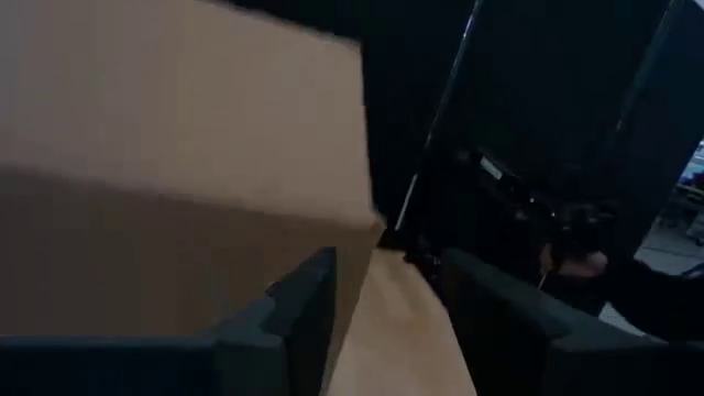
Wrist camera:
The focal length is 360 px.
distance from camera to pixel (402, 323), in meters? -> The depth is 0.552 m.
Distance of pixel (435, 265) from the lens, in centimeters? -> Maybe 81.1 cm.
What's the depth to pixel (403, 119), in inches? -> 29.5 in.
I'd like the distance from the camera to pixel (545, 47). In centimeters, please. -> Depth: 73.7 cm.
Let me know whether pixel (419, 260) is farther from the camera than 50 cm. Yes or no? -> Yes
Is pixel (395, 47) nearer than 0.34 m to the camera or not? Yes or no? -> No
